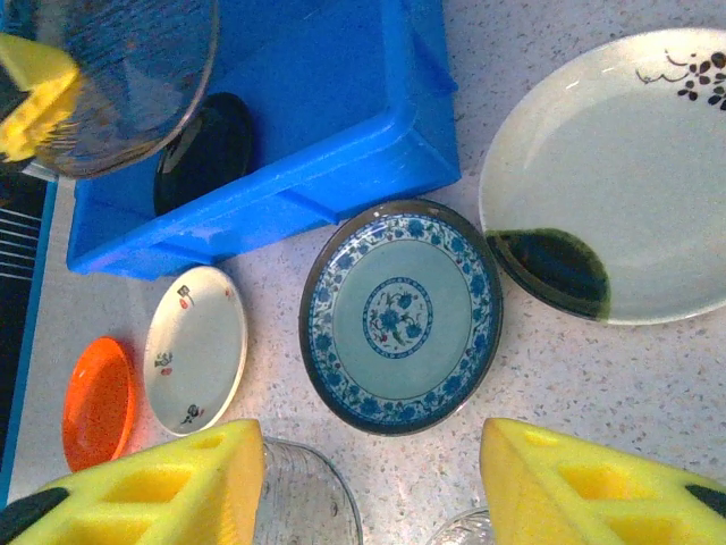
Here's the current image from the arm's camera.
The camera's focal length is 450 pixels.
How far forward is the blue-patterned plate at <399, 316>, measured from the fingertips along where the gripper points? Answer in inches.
~7.2 in
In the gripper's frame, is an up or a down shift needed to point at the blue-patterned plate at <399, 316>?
down
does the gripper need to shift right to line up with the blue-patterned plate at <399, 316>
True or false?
true
